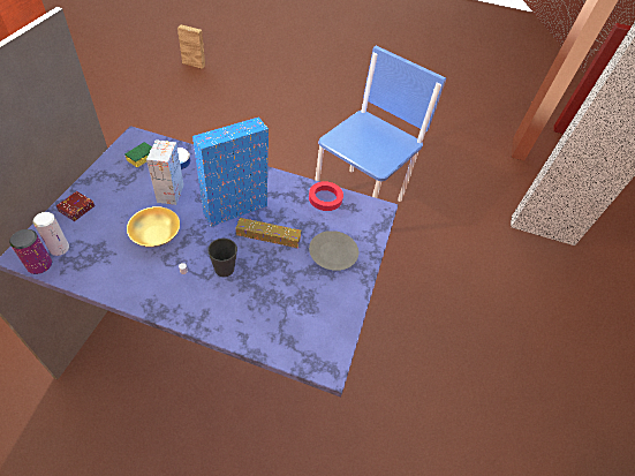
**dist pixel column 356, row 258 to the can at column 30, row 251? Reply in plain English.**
About 0.88m, straight-line.

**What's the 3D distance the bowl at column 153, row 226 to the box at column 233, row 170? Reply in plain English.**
It's about 0.32m.

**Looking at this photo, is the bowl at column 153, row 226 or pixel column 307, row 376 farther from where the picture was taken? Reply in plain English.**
Probably the bowl at column 153, row 226.

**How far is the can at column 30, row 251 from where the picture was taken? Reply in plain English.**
The depth is 1.16m.

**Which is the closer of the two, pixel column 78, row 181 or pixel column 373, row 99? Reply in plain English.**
Pixel column 78, row 181, it seems.

